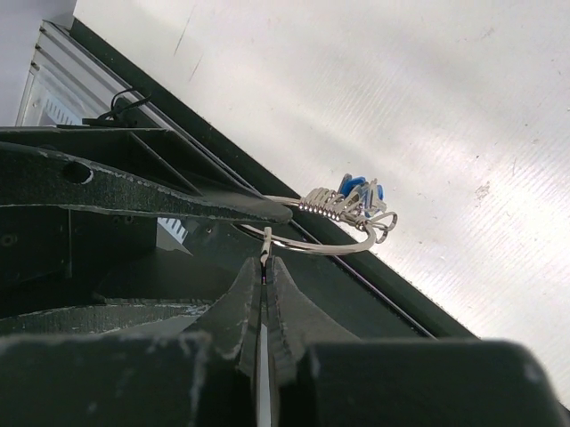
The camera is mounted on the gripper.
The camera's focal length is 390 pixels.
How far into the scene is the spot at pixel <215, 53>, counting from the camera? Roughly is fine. 47 cm or so.
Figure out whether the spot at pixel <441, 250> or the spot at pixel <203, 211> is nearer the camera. Should be the spot at pixel <203, 211>.
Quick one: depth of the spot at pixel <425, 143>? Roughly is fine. The spot at pixel <425, 143> sits about 38 cm away.
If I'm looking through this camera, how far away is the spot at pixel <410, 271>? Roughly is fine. About 40 cm.
